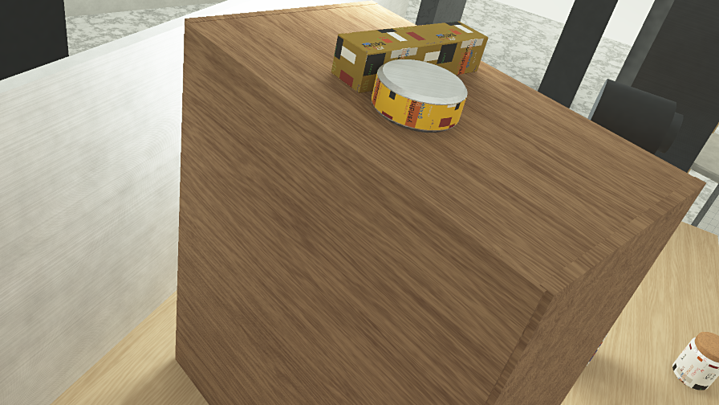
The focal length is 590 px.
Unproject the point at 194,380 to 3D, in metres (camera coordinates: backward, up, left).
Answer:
(-0.911, -0.272, 0.253)

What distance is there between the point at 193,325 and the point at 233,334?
0.119m

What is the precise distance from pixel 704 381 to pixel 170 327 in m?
0.968

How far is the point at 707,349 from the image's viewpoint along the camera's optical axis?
3.526 feet

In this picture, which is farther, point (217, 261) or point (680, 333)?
point (680, 333)

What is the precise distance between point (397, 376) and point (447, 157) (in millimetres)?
199

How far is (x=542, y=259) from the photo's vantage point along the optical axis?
16.41 inches

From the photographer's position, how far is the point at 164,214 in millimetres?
925

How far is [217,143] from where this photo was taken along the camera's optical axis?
65.0 cm

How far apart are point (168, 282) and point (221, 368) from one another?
0.262 meters

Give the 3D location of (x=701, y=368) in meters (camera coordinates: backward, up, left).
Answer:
(-1.088, -0.303, -0.626)

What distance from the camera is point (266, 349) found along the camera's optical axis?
2.312 ft

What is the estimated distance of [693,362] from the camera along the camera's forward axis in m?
1.096

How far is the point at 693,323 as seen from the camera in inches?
50.30

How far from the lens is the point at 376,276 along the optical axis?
512 millimetres

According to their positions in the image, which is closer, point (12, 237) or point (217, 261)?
point (12, 237)

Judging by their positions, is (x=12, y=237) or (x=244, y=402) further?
(x=244, y=402)

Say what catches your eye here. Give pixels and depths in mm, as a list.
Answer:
- can (418, 96): 512 mm
- box (406, 44): 584 mm
- jar (699, 362): 1087 mm
